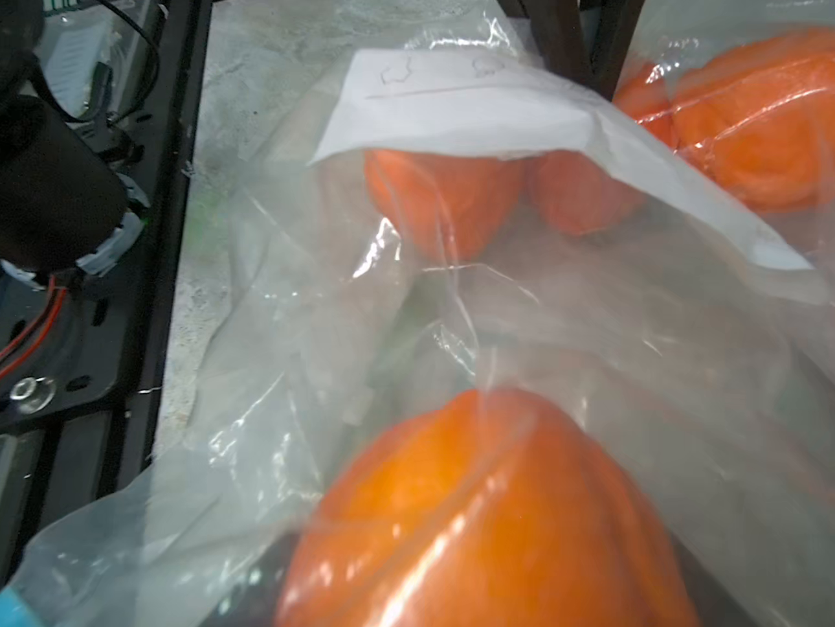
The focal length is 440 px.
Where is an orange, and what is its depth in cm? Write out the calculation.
Pixel: (781, 111)
Endpoints: (769, 39), (813, 205)
Span in pixels = √((813 − 769)² + (205 − 39)²) = 172 px
Physical span ≈ 6.1 cm
Depth = focal length × physical span ÷ span in pixels = 440 × 6.1 ÷ 172 = 15.6 cm
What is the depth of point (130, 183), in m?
0.242
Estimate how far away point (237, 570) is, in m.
0.153
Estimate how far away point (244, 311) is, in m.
0.212
